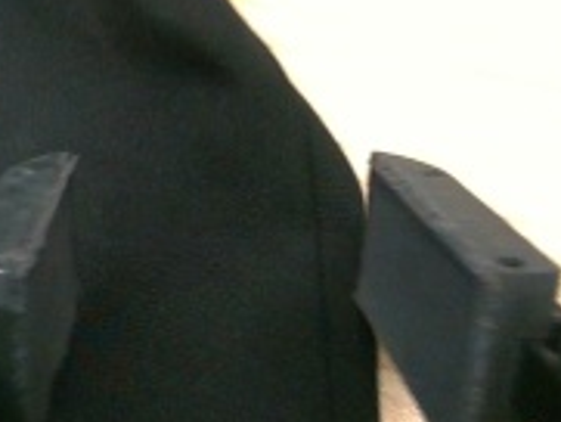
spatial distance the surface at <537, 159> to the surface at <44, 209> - 10 cm
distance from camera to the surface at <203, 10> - 15 cm
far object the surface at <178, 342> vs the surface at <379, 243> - the surface at <178, 342>
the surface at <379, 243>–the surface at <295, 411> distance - 3 cm
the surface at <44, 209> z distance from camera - 8 cm
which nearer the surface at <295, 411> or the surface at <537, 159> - the surface at <295, 411>
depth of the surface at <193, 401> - 11 cm
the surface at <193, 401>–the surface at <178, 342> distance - 1 cm
